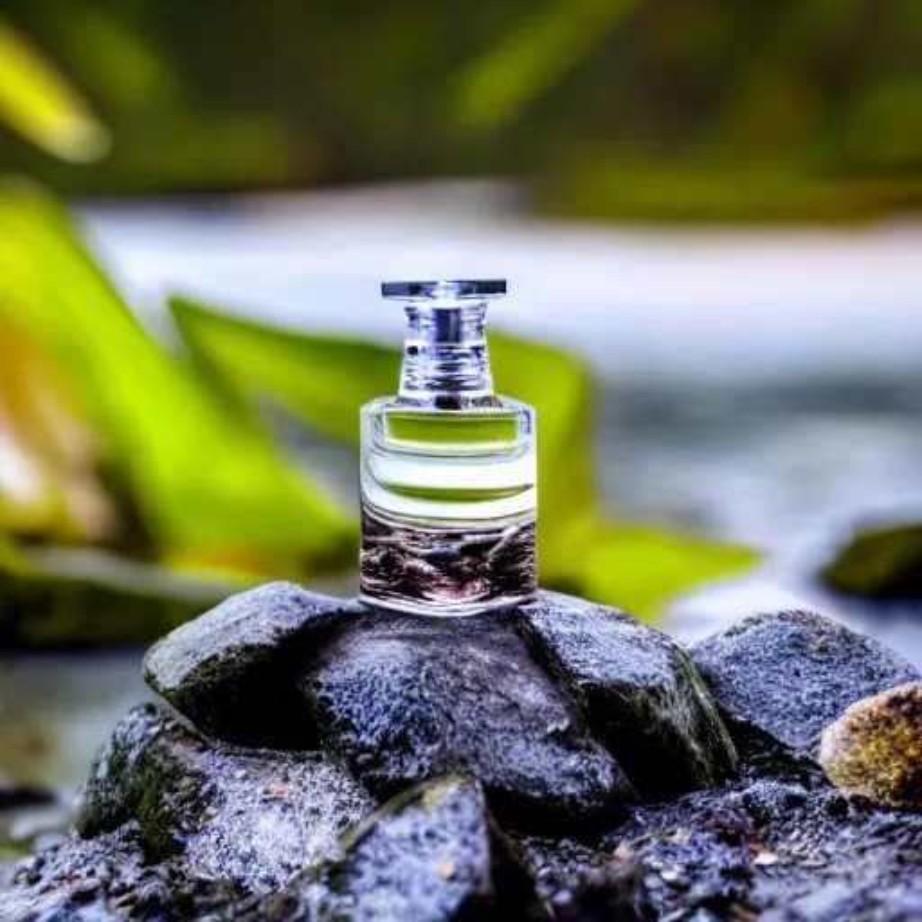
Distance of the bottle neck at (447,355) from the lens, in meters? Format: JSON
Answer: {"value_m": 0.520}
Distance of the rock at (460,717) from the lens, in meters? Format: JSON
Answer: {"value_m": 0.482}
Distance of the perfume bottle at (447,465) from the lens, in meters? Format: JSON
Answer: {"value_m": 0.519}
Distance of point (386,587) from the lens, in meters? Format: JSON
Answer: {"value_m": 0.535}
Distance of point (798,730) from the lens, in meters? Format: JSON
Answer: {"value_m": 0.525}
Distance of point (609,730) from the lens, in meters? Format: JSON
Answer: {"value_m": 0.491}
